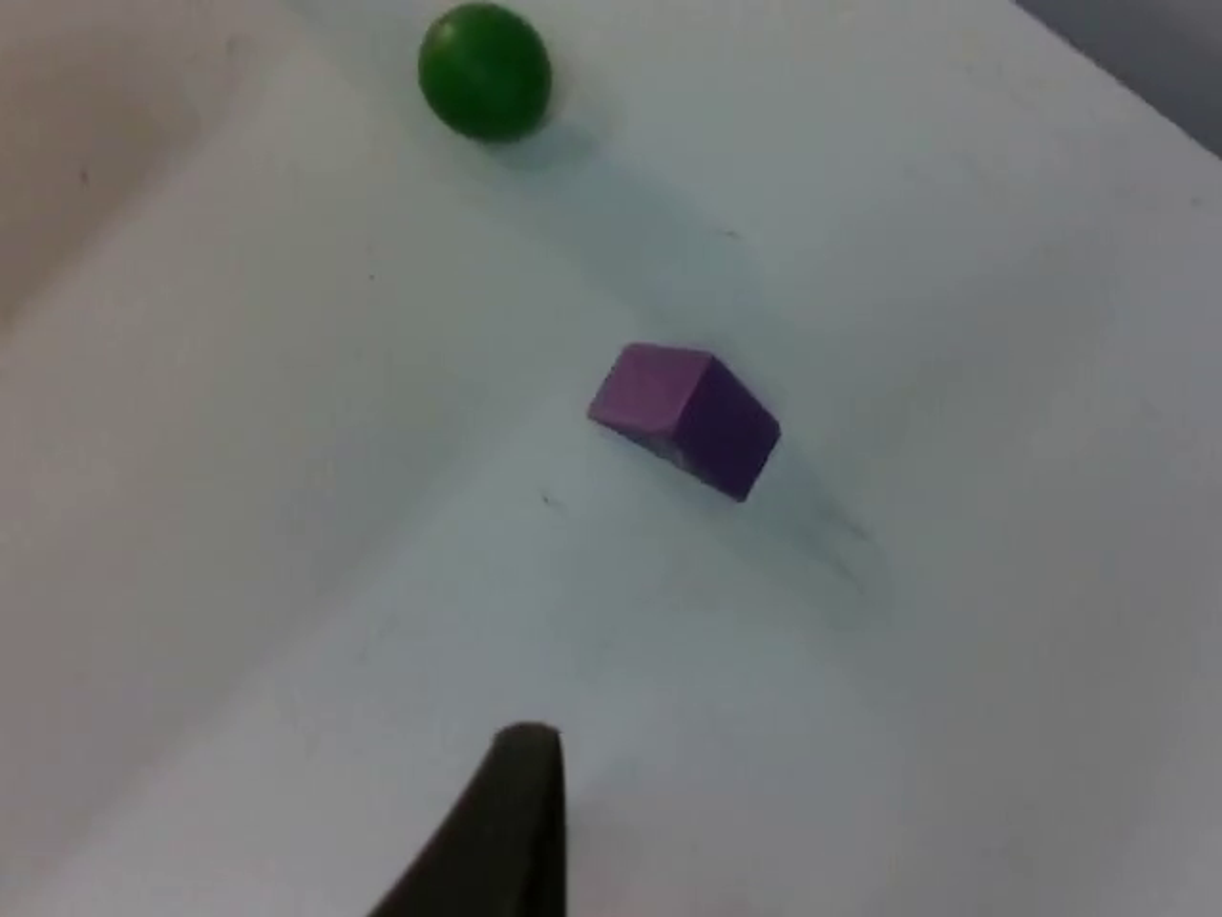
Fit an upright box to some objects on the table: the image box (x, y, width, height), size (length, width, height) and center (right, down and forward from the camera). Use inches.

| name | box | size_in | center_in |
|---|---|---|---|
| purple block | [588, 344, 193, 158] | [2.3, 1.3, 1.3] | [0.9, -0.5, 14.7] |

